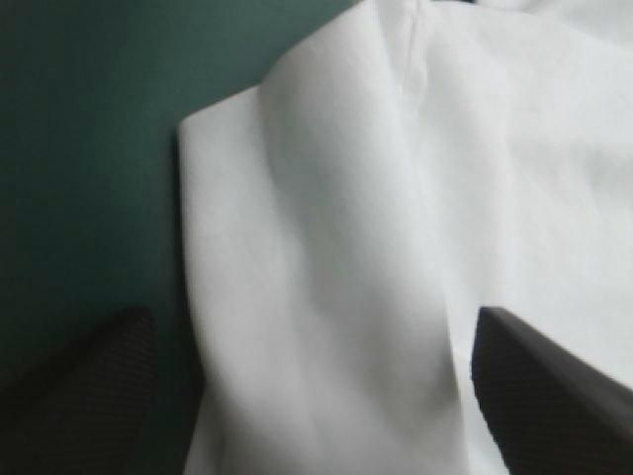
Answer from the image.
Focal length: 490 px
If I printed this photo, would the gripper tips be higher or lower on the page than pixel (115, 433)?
The gripper tips are higher in the photo.

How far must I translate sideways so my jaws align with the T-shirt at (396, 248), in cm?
My estimate is 2 centimeters to the right.

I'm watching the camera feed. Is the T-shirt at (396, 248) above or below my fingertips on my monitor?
The T-shirt at (396, 248) appears above the fingertips in the camera image.

